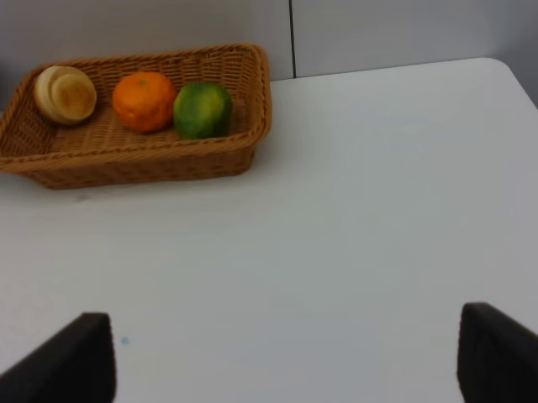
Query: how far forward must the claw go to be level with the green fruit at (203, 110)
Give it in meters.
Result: 0.44 m
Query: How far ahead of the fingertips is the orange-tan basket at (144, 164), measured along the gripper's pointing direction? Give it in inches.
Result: 16 in
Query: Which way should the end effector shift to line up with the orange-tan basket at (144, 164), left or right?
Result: left
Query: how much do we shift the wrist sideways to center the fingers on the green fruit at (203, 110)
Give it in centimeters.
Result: left 7 cm
